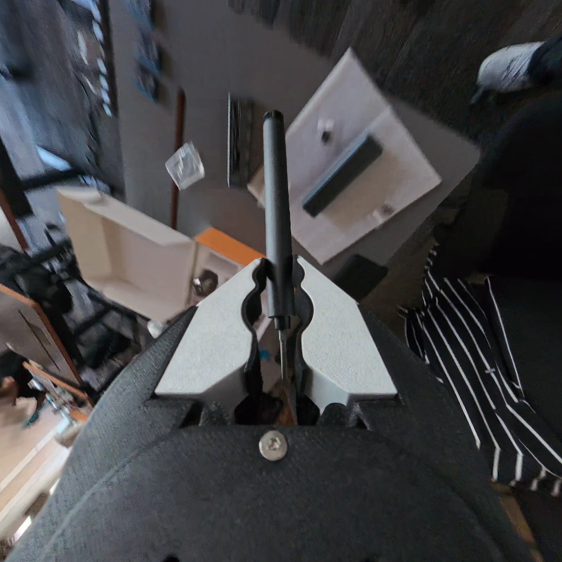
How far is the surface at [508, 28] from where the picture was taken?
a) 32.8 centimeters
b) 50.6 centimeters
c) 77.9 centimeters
c) 77.9 centimeters
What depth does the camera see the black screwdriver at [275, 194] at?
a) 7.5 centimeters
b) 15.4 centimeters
b) 15.4 centimeters
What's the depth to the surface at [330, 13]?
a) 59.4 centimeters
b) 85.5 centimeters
b) 85.5 centimeters
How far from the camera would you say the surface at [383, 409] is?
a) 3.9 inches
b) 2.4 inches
b) 2.4 inches
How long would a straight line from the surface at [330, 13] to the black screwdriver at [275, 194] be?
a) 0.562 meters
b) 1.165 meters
b) 1.165 meters
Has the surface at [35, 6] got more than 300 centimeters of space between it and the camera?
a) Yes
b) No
b) No
